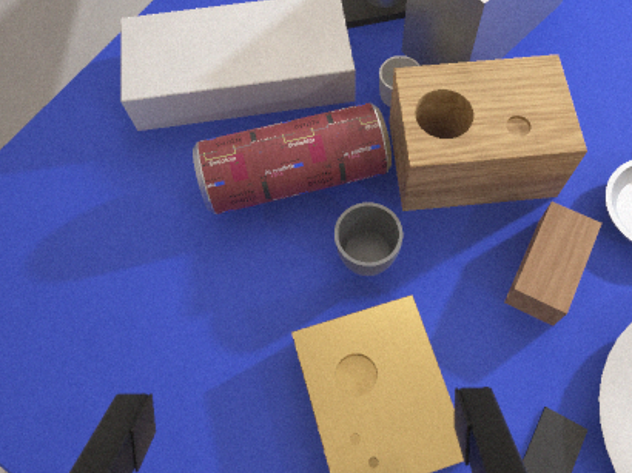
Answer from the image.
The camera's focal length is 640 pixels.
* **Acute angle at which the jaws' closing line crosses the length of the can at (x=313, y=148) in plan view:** 14°
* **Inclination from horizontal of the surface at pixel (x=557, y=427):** 0°
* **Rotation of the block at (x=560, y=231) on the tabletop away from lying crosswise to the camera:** 61°
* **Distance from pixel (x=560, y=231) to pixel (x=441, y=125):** 5 in
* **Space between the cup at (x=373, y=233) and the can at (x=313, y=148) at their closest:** 1 in
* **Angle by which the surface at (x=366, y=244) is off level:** 0°
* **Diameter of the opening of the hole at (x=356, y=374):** 1 in
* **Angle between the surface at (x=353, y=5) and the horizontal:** 0°
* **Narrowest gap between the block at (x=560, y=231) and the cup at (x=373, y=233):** 3 in
